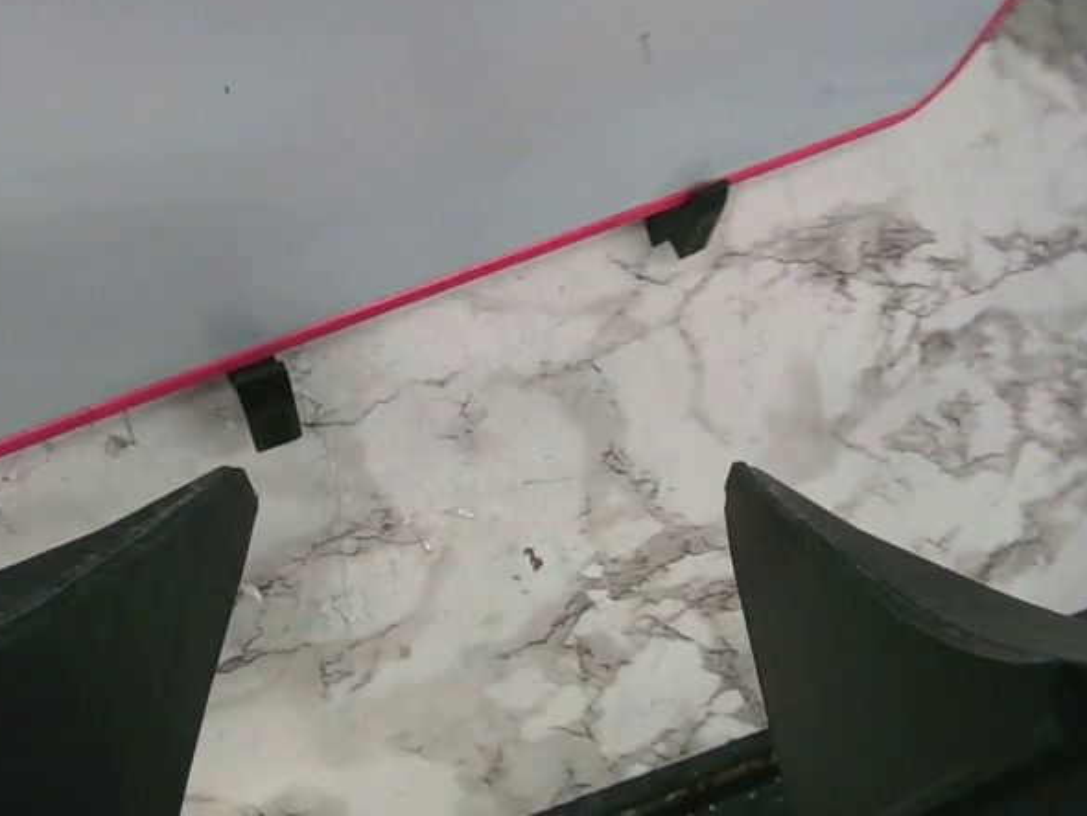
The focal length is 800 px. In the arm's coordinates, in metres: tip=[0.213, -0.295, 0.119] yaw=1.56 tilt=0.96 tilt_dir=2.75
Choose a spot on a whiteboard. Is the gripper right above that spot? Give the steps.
Whiteboard: at (118, 148)
Where the gripper would land: (331, 441)
Gap right in the picture: about -0.061 m
Gap up in the picture: about 0.058 m
Picture right, in the arm's axes = (cos(yaw), sin(yaw)) = (cos(1.56), sin(1.56)) = (0.011, 1.000)
Picture up, in the arm's axes = (-sin(yaw), cos(yaw)) = (-1.000, 0.011)
Move = gap right * picture right + gap up * picture up = -0.061 * (0.011, 1.000) + 0.058 * (-1.000, 0.011) = (-0.059, -0.060) m
Target = tip + move = (0.213, -0.295) + (-0.059, -0.060) = (0.154, -0.355) m
Distance to move = sqrt((-0.059)^2 + (-0.060)^2) = 0.084 m
Lined up (within 0.02 m)? 0.084 >= 0.02, so no
